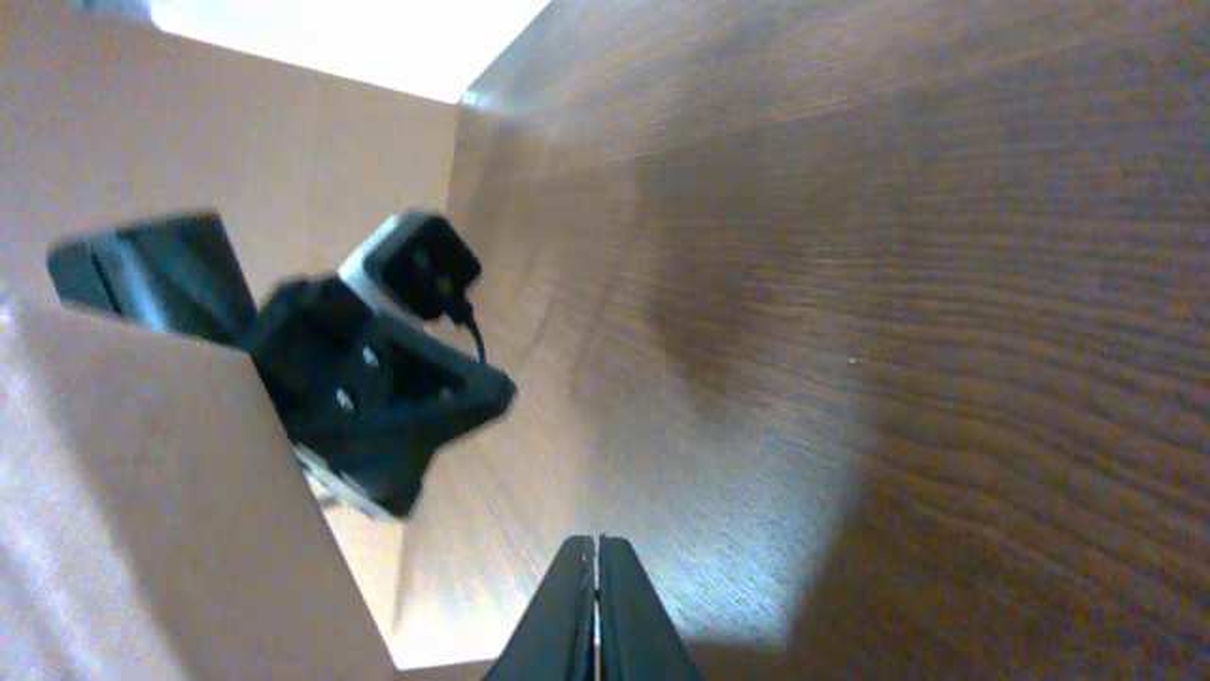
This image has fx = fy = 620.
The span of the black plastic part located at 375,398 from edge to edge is fifty-nine millimetres.
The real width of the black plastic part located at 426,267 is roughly forty-eight millimetres.
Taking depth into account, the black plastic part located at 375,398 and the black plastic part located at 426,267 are eighty-five millimetres apart.
